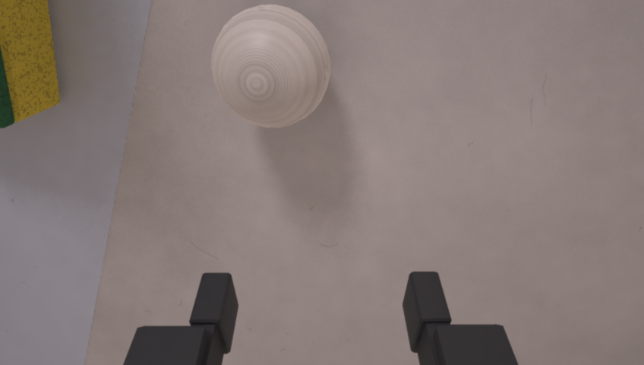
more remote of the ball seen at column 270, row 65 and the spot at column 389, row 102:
spot at column 389, row 102
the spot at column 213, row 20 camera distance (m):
0.156
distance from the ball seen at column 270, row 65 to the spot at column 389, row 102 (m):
0.061
